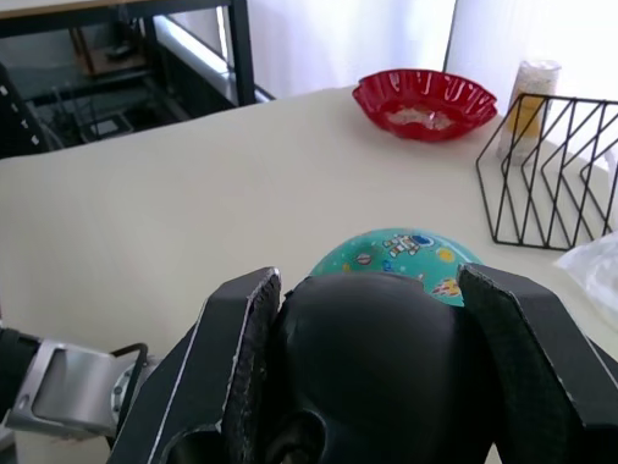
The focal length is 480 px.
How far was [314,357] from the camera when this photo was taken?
0.233ft

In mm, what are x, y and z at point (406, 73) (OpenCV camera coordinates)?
(186, -300, 920)

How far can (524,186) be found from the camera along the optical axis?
2.207 feet

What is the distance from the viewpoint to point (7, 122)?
1007 millimetres

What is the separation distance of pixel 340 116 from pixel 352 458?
839 millimetres

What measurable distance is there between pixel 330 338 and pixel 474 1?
1.057 meters

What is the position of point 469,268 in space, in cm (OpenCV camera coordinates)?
(2.9, 0.6, 8.5)

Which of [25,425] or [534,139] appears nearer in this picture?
[25,425]

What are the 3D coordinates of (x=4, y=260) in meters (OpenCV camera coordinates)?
(-0.367, 0.035, 0.585)

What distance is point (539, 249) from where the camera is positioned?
0.565 metres

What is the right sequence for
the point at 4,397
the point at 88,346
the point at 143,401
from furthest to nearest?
1. the point at 88,346
2. the point at 4,397
3. the point at 143,401

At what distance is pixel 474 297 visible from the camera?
8.4 cm

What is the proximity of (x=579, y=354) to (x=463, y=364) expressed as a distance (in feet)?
0.055

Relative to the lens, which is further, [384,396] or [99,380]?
[99,380]

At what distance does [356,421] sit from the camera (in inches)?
2.56

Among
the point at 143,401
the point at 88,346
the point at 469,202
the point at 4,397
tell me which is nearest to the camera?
the point at 143,401

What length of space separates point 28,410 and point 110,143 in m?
0.600

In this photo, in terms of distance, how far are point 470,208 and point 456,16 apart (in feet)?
1.867

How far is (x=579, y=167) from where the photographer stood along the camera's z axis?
2.311 feet

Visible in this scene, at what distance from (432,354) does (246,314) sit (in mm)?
29

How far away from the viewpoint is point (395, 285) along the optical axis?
82mm

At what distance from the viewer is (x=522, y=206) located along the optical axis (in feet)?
2.074

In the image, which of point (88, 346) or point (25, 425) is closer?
point (25, 425)
